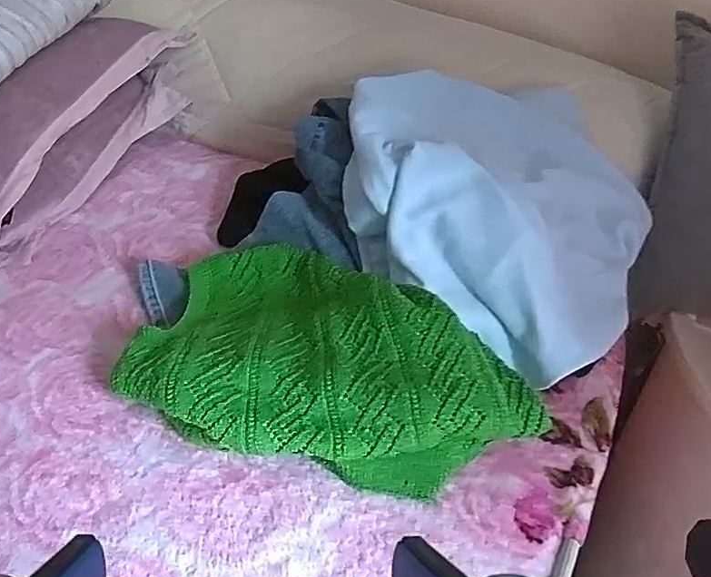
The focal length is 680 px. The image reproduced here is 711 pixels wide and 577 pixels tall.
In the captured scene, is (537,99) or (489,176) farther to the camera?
(537,99)

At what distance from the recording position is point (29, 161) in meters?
0.767

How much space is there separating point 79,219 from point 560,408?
667 mm

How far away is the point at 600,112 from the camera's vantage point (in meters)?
0.855

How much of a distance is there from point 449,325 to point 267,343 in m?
0.178

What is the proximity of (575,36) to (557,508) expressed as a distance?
2.313 feet

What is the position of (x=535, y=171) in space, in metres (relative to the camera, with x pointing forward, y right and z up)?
(0.761, 0.210, 0.139)

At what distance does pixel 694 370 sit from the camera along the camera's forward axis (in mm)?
792

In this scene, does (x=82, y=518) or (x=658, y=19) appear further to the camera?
(x=658, y=19)

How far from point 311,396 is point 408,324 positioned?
0.117 meters

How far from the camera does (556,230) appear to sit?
2.378ft

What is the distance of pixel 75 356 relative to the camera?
68.8 cm

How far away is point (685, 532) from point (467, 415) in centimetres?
52.3

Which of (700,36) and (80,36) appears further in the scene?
(80,36)

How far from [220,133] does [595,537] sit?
916 mm

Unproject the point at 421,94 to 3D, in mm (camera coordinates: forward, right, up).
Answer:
(802, 85, 237)

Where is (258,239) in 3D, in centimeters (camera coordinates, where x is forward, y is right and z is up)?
(83.9, -12.0, 6.2)

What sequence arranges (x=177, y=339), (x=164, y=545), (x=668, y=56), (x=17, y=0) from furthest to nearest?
1. (x=668, y=56)
2. (x=17, y=0)
3. (x=177, y=339)
4. (x=164, y=545)

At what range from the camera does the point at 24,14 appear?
786 mm

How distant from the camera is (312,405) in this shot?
1.976ft

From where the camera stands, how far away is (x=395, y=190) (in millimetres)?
723

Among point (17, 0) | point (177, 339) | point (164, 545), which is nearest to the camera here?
point (164, 545)

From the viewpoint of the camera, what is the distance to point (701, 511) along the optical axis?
0.816 meters
